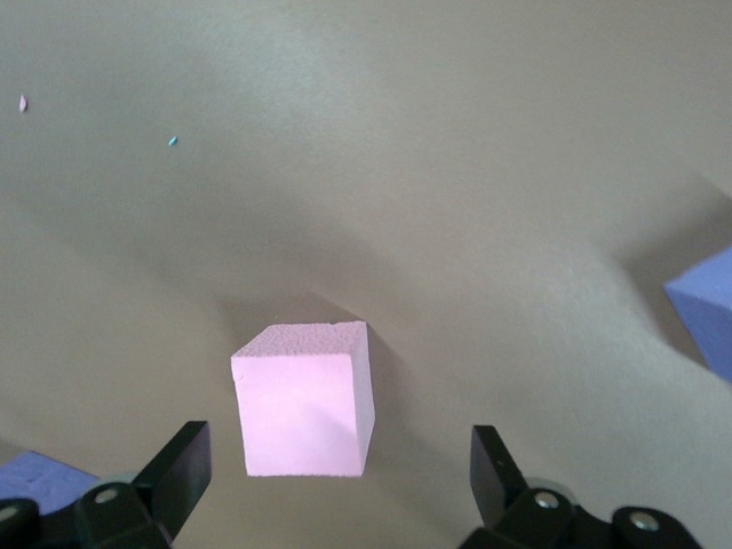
how much do we shift the wrist sideways to center the fingers on the pink block seen at (301, 374)
(A) right: 22 millimeters
(B) left: 22 millimeters
B
Would you need to slide right to line up with the light blue block seen at (700, 294)?
(A) No
(B) Yes
B
Would the gripper still be short of the pink block seen at (301, 374) after advancing 93 millimeters in the direction it points?
(A) No
(B) Yes
A
Robot, how far up or down in your own frame do you need to shift to line up with the light blue block seen at (700, 294)?
(A) up: 51 millimeters
(B) down: 51 millimeters
A
Tell me whether the pink block seen at (301, 374) is above or below the gripper axis in the wrist view, and how far. Measure in millimetres.
up: 14 millimeters
